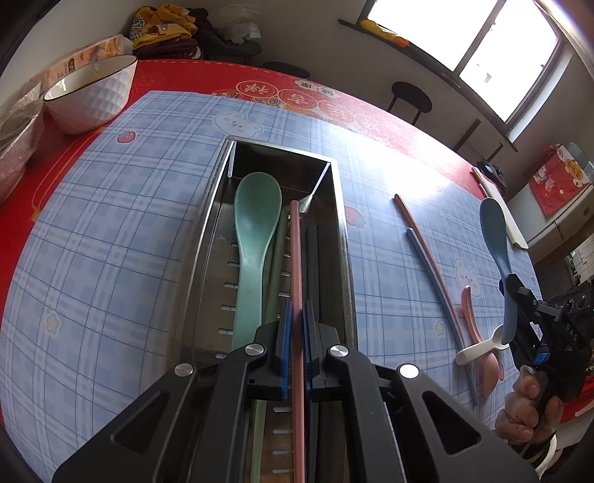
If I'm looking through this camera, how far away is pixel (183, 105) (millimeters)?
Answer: approximately 242 mm
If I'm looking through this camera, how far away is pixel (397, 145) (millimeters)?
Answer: approximately 362 mm
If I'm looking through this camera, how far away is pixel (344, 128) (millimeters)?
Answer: approximately 323 mm
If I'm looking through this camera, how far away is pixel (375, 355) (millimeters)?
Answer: approximately 154 mm
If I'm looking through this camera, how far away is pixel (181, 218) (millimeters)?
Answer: approximately 163 mm
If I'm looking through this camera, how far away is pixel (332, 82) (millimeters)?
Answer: approximately 951 mm
